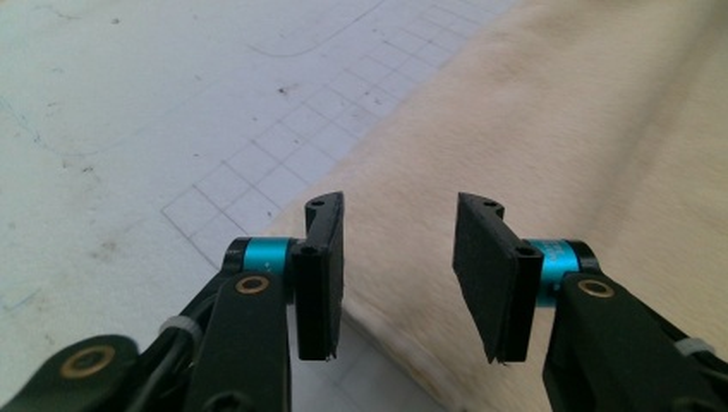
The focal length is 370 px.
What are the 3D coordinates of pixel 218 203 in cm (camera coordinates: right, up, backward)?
(-7.2, 0.1, -18.5)

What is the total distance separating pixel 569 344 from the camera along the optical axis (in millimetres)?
66

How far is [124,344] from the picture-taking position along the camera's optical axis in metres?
0.058

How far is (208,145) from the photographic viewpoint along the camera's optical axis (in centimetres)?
20.6

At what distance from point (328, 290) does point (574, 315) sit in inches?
1.78

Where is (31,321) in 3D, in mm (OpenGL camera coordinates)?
(-138, -48, -154)

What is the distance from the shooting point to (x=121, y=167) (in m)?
0.198

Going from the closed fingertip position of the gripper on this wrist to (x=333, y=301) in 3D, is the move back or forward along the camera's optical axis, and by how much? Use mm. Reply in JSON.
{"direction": "back", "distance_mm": 33}

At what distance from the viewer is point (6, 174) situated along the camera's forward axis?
0.643ft

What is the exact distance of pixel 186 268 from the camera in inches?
6.56

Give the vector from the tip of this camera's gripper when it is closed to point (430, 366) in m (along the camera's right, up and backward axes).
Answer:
(0.015, -0.052, -0.025)

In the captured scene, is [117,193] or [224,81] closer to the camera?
[117,193]

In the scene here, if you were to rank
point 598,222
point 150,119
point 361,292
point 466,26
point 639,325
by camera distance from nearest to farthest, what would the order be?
1. point 639,325
2. point 361,292
3. point 598,222
4. point 150,119
5. point 466,26

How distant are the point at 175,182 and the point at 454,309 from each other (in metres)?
0.150

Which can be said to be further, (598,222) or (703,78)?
(703,78)

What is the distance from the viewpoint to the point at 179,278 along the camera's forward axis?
0.538 feet

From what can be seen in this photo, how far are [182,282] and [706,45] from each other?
1.135 ft

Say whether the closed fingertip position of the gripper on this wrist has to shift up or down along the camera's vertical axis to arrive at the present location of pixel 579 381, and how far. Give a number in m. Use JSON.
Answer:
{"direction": "down", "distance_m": 0.024}

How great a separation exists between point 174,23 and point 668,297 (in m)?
0.339

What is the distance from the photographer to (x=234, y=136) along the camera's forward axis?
0.209 m

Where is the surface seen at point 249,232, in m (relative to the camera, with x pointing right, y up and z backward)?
(-0.054, -0.012, -0.176)

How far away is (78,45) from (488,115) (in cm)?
27.9

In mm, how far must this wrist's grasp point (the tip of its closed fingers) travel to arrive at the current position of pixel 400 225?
56

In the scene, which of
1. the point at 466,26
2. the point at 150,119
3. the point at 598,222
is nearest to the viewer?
the point at 598,222

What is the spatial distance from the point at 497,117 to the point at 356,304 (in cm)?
12.3

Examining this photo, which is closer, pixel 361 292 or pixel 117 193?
pixel 361 292

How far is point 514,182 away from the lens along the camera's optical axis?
17.7 centimetres
